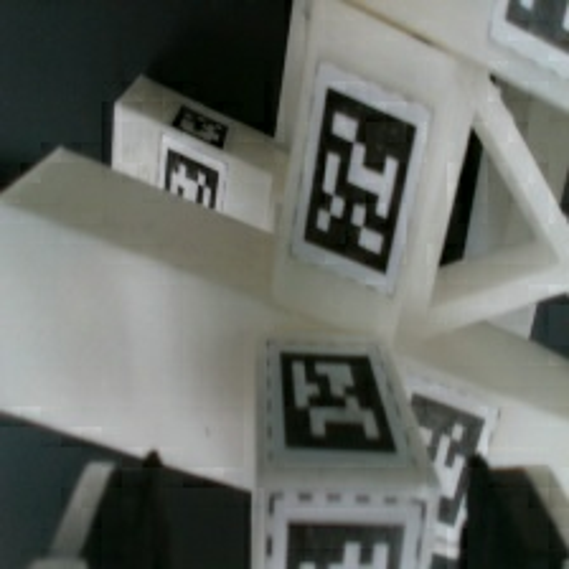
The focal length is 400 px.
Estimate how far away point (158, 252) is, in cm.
9.2
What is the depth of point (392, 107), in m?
0.088
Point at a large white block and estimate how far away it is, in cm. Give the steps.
Pixel: (344, 473)
Opposite edges: (260, 453), (425, 453)
Size in pixels = 425 − 260 = 165 px
Actual size ≈ 3.0 cm
Distance = focal length × actual size ÷ size in pixels = 400 × 3.0 ÷ 165 = 7.3 cm
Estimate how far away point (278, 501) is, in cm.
6.7
